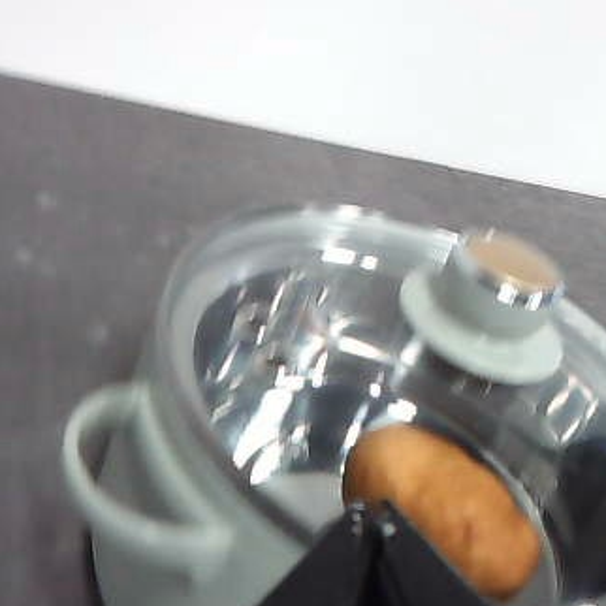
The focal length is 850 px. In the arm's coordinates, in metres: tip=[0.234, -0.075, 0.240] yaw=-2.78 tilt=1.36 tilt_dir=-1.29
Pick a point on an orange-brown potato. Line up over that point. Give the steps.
Orange-brown potato: at (450, 507)
Spot straight below the gripper: below the image
Gap right in the image ≈ 0.079 m
Gap up in the image ≈ 0.160 m
Image right, in the arm's axes = (cos(yaw), sin(yaw)) = (cos(-2.78), sin(-2.78)) = (-0.935, -0.354)
Image up, in the arm's axes = (-sin(yaw), cos(yaw)) = (0.354, -0.935)
Move = gap right × image right + gap up × image up = 0.079 × (-0.935, -0.354) + 0.160 × (0.354, -0.935) = (-0.017, -0.178) m
Goal = tip + move = (0.234, -0.075) + (-0.017, -0.178) = (0.217, -0.253) m
Distance to move = √((-0.017)² + (-0.178)²) = 0.179 m
Lined up already (within 0.02 m)? 0.179 ≥ 0.02, so no
